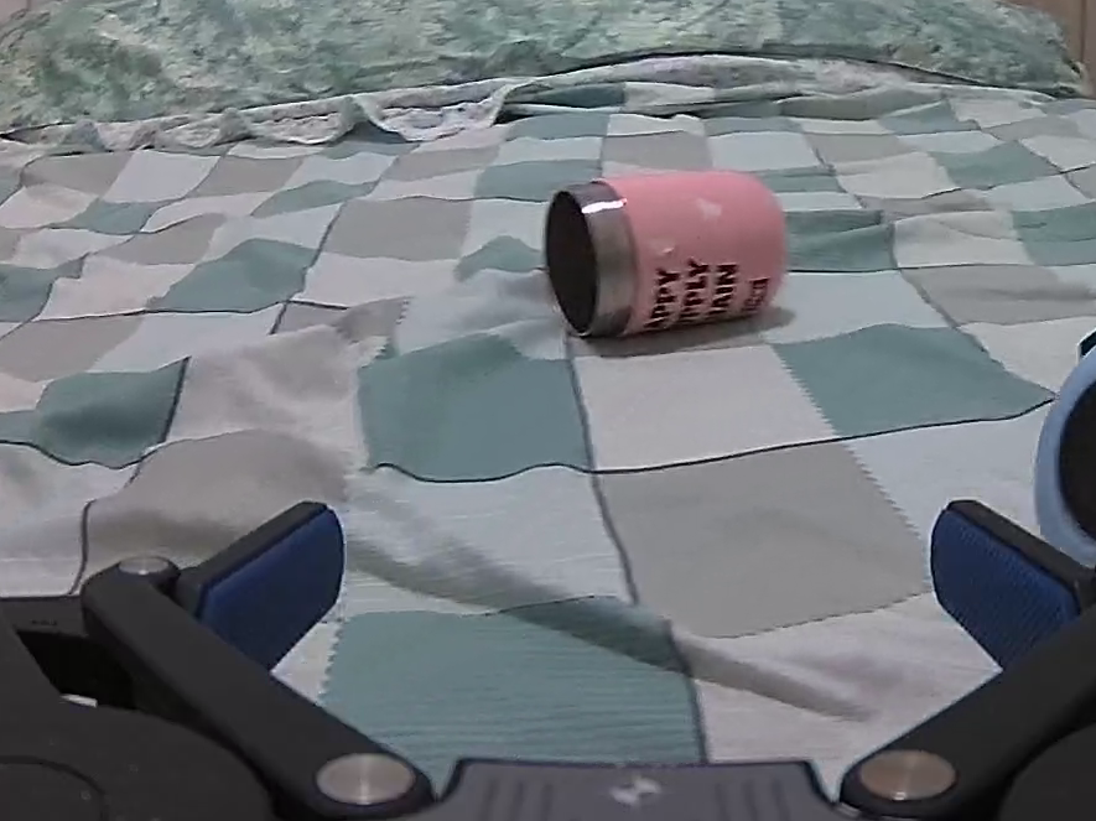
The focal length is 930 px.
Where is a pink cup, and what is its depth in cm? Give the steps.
Position in the image: (681, 245)
Endpoints: (546, 264), (786, 238)
Apparent size = √((786 − 546)² + (264 − 238)²) = 241 px
True size ≈ 12.8 cm
Distance = focal length × true size / apparent size = 930 × 12.8 / 241 = 49.4 cm
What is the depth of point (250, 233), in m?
0.650
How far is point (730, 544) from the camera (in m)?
0.300
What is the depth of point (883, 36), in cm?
109.4
